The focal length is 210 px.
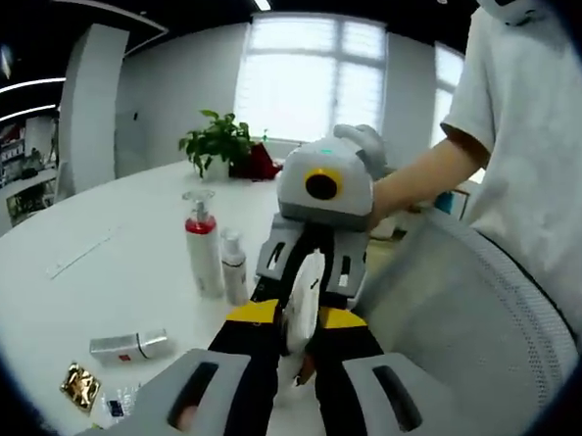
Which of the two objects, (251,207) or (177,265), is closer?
(177,265)

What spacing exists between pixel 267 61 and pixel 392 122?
1.696 metres

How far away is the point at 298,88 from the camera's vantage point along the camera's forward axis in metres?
2.125

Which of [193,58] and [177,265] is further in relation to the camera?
[193,58]

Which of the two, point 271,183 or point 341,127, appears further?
point 271,183

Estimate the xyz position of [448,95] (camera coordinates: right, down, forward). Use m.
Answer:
(2.037, -1.571, 1.751)

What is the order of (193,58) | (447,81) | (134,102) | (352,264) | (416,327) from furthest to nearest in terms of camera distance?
(134,102) → (193,58) → (447,81) → (416,327) → (352,264)

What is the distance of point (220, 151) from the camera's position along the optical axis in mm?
885

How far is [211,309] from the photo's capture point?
281 millimetres

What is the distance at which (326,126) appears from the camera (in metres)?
2.264

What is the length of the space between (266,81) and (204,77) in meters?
0.867

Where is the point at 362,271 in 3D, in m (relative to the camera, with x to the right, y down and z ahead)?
(0.054, 0.041, 0.149)

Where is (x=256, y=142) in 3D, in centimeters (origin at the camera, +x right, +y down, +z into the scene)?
(-18.7, -40.3, 105.3)

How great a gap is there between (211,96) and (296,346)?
286.6cm

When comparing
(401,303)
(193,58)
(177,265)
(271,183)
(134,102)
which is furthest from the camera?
(134,102)

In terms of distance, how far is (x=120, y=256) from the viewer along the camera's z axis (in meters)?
0.337

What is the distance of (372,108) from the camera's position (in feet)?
6.869

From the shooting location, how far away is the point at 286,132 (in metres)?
2.350

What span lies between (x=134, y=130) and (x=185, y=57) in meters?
1.411

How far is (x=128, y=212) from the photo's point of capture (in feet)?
1.762

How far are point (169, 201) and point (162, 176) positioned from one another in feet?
1.462

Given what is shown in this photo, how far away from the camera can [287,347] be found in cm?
9.0

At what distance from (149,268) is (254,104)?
95.97 inches
